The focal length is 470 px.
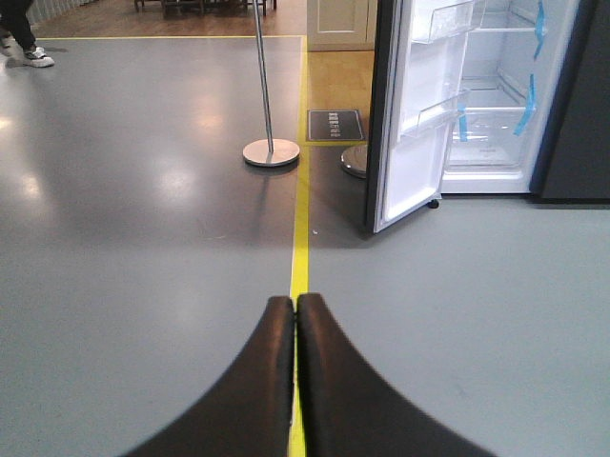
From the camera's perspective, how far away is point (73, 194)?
2.034 metres

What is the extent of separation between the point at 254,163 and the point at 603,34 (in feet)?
4.562

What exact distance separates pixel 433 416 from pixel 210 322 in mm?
637

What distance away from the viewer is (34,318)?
4.590 feet

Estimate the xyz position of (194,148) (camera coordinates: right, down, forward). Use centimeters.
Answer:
(-50.2, -30.9, 240.4)

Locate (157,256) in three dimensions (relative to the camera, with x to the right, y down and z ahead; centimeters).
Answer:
(-46.9, 16.6, 163.3)

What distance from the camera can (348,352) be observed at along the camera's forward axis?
0.290 ft

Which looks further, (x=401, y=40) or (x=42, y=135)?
(x=42, y=135)

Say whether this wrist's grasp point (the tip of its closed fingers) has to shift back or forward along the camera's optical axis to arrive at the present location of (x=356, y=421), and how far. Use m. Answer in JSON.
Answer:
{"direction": "back", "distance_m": 0.055}

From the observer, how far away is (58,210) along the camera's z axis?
6.295 ft

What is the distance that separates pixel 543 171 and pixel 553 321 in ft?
2.203

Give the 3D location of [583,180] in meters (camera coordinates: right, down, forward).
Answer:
(1.066, -0.104, 1.747)

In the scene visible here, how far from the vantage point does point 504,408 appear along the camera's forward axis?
1.090 metres

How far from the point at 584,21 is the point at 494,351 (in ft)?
3.521

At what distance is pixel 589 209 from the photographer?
1772 mm

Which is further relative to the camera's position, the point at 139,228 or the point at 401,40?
the point at 139,228

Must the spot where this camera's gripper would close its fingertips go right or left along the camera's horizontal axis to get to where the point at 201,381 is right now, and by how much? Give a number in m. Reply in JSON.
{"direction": "left", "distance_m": 0.229}

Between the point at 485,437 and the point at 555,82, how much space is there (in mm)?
1217

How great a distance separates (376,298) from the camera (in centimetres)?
140.9

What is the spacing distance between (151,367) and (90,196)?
1038 mm

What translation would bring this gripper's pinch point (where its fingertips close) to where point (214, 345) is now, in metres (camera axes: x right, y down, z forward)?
(-0.213, 0.341, 1.161)

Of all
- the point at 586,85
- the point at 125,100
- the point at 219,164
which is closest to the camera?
the point at 586,85

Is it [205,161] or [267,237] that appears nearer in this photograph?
[267,237]

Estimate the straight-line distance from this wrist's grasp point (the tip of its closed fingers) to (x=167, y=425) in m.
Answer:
1.109

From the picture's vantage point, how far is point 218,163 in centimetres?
223.8

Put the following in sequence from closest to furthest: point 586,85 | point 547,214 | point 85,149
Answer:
point 586,85 < point 547,214 < point 85,149

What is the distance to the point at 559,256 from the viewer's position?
60.91 inches
